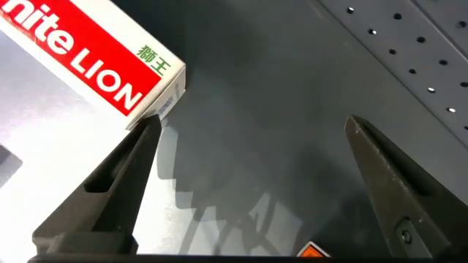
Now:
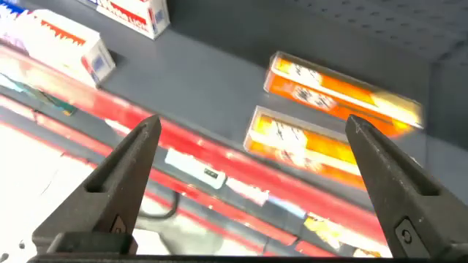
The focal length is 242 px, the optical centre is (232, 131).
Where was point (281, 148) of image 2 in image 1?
out of view
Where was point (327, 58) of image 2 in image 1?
hidden
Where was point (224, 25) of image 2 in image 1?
[247, 110]
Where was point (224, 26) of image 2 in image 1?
[248, 112]
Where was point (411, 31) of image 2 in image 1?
out of view
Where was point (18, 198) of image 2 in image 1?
out of view
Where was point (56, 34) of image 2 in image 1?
out of view
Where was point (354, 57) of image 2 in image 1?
hidden
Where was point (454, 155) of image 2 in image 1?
out of view
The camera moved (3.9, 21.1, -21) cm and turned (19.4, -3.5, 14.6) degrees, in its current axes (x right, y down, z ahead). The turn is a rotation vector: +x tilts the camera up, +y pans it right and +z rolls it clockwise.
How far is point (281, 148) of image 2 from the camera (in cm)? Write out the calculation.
In image 1: out of view, so can't triangulate
Depth by eye ≈ 26.0 cm
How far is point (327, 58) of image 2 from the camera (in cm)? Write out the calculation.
In image 1: hidden, so can't triangulate
Depth by eye ≈ 38.7 cm
